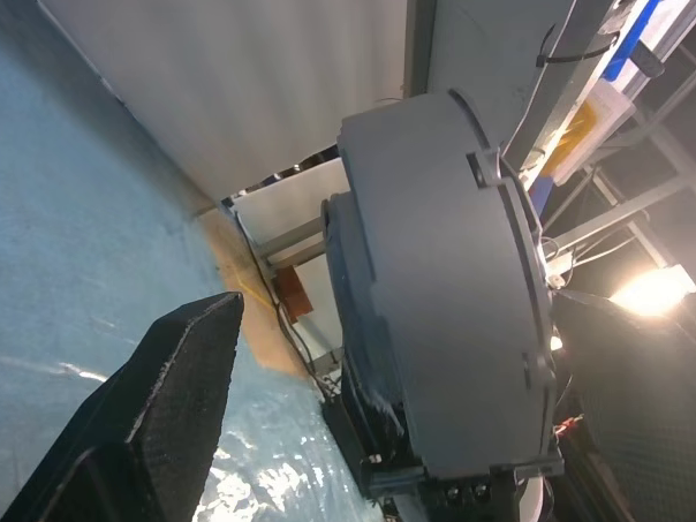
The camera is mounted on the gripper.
Taking the spot at pixel (x=600, y=410) as the reference, the spot at pixel (x=160, y=202) is farther away by 19.0 inches.
The depth at the spot at pixel (x=35, y=32) is 16.9 inches.
Taking depth into account, the spot at pixel (x=221, y=193) and the spot at pixel (x=160, y=202) are 14.8 inches apart.
From the camera's viewpoint, the farther of the spot at pixel (x=221, y=193) and the spot at pixel (x=207, y=311) is the spot at pixel (x=221, y=193).
The real-world distance between the spot at pixel (x=35, y=32) and the spot at pixel (x=600, y=410) is approximately 21.7 inches.
